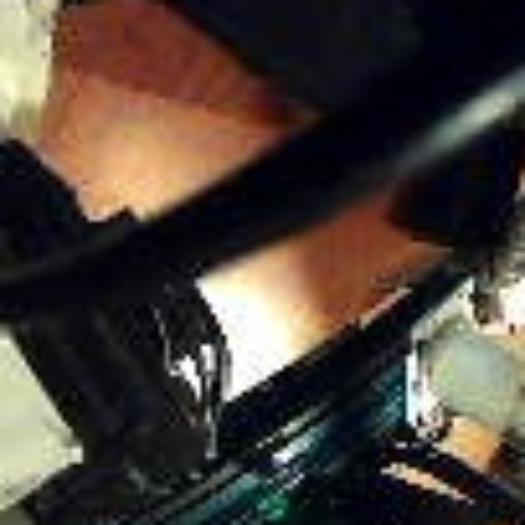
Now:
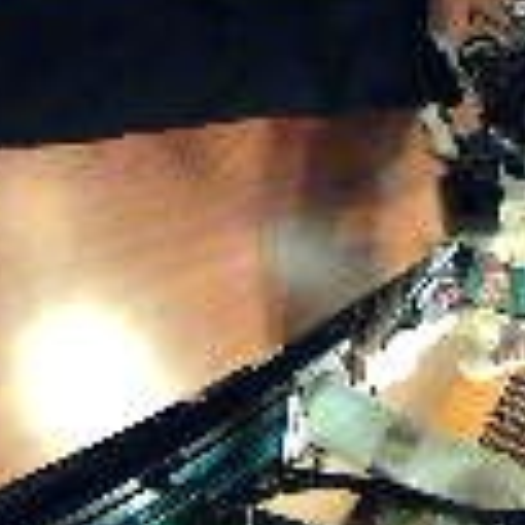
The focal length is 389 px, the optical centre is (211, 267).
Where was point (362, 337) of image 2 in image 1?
[492, 270]
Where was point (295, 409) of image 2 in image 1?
[415, 368]
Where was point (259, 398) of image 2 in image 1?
[371, 362]
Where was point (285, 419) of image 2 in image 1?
[404, 381]
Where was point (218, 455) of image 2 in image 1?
[327, 429]
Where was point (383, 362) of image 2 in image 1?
[518, 296]
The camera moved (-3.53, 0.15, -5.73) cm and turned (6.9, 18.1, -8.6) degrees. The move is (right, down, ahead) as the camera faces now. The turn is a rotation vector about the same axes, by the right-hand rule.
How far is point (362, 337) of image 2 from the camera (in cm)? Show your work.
Match in image 1: (492, 270)
Lens distortion: too large to triangulate
Depth by eye ≈ 96.1 cm
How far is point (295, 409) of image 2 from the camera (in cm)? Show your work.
Match in image 1: (415, 368)
Lens distortion: too large to triangulate
Depth by eye ≈ 49.3 cm
